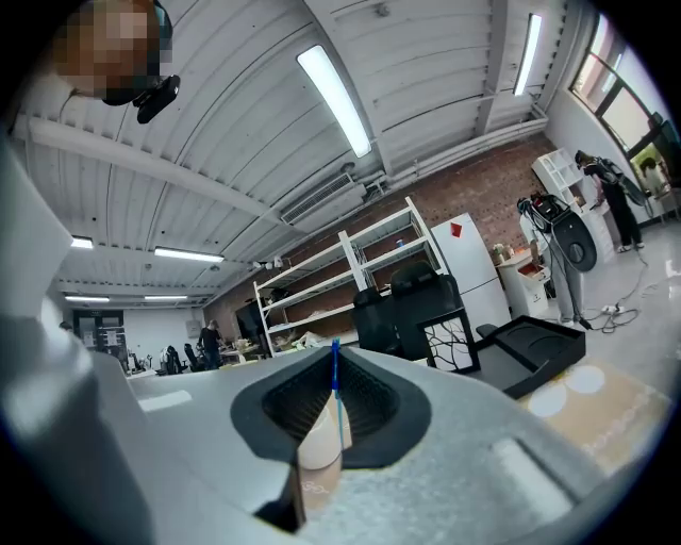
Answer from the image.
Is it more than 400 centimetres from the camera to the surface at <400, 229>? nope
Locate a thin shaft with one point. <334, 372>
